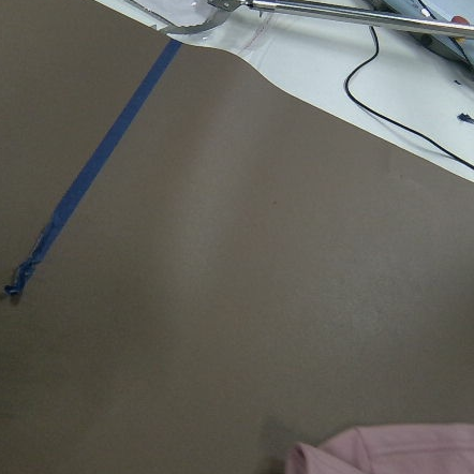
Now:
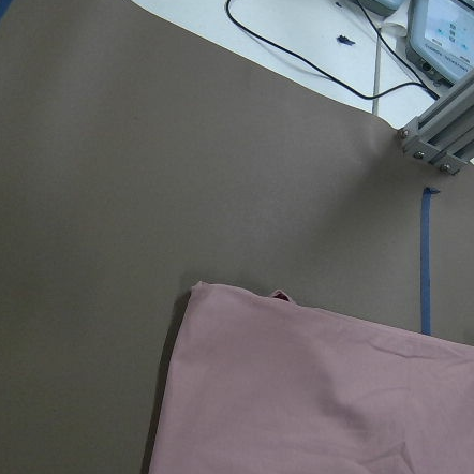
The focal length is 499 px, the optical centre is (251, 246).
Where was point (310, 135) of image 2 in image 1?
[456, 223]
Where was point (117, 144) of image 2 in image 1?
[256, 230]
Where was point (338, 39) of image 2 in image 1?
[459, 117]
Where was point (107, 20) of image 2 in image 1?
[246, 101]
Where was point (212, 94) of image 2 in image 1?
[351, 177]
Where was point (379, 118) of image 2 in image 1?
out of view
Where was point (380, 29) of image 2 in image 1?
out of view
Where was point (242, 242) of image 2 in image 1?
[391, 347]
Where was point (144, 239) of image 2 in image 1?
[285, 339]
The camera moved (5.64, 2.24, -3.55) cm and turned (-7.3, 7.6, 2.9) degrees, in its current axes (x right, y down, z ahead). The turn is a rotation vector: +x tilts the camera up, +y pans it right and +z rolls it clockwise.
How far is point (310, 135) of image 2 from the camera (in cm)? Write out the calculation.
Same point in image 1: (456, 223)
Lens distortion: small
Corrected for the turn = (456, 223) rotated by (7.3, -7.6, -2.9) degrees = (382, 152)
Disparity in x = 382 − 310 = 72 px
Pixels from centre = 382 − 251 = 131 px
Depth = (focal length × move right − pixels from centre × move ahead) / disparity = (499 × 5.64 − 131 × (-3.55)) / 72 = (2814.36 − (-465.05)) / 72 = 3279.41 / 72 = 45.5 cm
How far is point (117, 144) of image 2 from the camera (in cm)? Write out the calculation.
Same point in image 1: (256, 230)
Lens distortion: small
Corrected for the turn = (256, 230) rotated by (7.3, -7.6, -2.9) degrees = (187, 167)
Disparity in x = 187 − 117 = 70 px
Pixels from centre = 187 − 251 = -64 px
Depth = (focal length × move right − pixels from centre × move ahead) / disparity = (499 × 5.64 − (-64) × (-3.55)) / 70 = (2814.36 − 227.2) / 70 = 2587.16 / 70 = 37.0 cm
